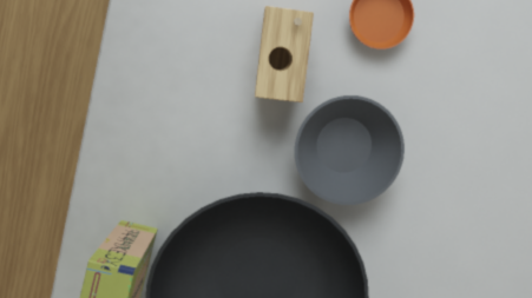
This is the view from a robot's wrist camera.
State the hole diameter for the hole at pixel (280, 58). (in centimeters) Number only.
1.7

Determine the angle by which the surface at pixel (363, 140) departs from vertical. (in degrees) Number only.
89

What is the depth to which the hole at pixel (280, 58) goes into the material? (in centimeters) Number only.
3.3

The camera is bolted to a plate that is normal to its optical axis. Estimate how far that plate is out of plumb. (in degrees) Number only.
81

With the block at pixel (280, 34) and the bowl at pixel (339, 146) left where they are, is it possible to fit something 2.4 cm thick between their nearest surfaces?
No.

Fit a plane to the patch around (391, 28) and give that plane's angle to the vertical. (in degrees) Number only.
89

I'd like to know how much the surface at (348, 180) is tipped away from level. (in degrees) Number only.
54

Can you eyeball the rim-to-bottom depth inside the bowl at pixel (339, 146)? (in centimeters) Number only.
2.7

